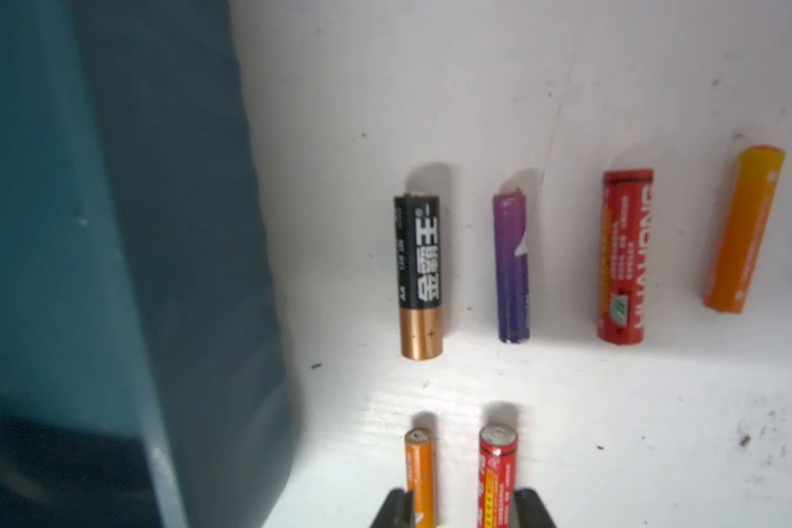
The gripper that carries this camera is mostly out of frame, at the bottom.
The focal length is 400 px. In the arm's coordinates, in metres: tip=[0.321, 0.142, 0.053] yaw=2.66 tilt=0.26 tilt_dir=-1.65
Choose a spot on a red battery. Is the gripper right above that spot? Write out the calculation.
Red battery: pixel (495, 497)
Where the gripper would land: (468, 411)
Offset right in the picture ≈ 0.010 m
Offset up in the picture ≈ -0.024 m
Picture right, in the arm's axes = (cos(yaw), sin(yaw)) = (cos(2.66), sin(2.66)) = (-0.886, 0.463)
Picture up, in the arm's axes = (-sin(yaw), cos(yaw)) = (-0.463, -0.886)
Move = offset right · picture right + offset up · picture up = 0.010 · (-0.886, 0.463) + (-0.024) · (-0.463, -0.886) = (0.002, 0.026) m
New position = tip + move = (0.321, 0.142) + (0.002, 0.026) = (0.323, 0.168) m
Length of the move = √(0.002² + 0.026²) = 0.026 m
Lined up (within 0.02 m)? 0.026 ≥ 0.02, so no
